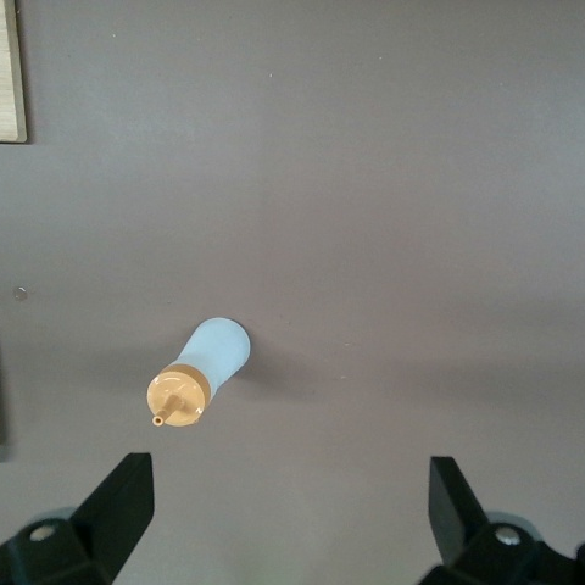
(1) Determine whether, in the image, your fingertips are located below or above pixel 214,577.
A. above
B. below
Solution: A. above
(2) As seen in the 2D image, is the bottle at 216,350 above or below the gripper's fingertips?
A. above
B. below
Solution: A. above
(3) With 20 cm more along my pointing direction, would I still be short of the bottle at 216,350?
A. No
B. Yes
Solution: B. Yes
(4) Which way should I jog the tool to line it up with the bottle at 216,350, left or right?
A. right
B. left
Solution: B. left
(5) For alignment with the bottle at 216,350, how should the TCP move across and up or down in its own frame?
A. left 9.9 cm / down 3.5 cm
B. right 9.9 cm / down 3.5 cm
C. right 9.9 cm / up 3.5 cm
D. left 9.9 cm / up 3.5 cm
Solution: A. left 9.9 cm / down 3.5 cm
